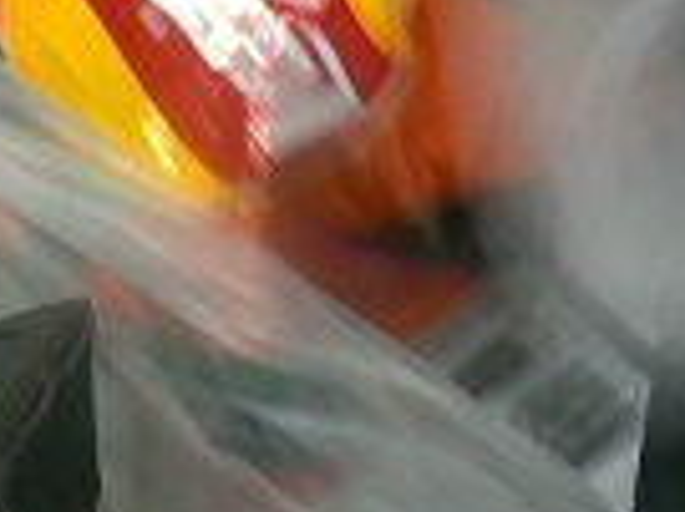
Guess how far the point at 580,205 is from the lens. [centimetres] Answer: 14.9
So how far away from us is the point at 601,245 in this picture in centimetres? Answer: 14.7
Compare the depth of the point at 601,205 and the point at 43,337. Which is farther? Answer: point at 601,205
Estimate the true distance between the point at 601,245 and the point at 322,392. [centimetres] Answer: 5.2
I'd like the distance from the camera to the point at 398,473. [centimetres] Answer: 11.4
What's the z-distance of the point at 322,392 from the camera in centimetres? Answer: 11.3
